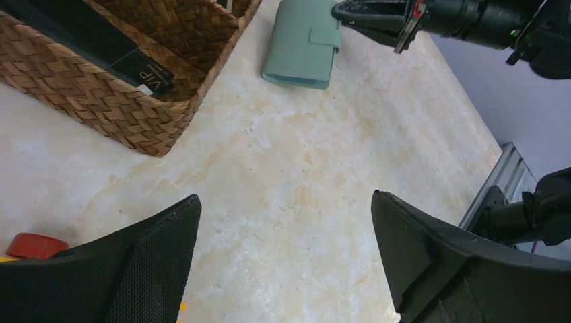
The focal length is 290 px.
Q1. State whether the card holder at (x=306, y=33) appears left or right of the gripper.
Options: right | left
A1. right

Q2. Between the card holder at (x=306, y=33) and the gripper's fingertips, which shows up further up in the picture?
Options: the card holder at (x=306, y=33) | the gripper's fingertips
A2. the card holder at (x=306, y=33)

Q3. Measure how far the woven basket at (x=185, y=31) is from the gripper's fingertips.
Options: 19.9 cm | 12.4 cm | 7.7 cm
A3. 19.9 cm

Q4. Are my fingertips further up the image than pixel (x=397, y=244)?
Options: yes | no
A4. yes

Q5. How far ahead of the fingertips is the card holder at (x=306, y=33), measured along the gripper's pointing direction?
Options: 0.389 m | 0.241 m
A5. 0.241 m

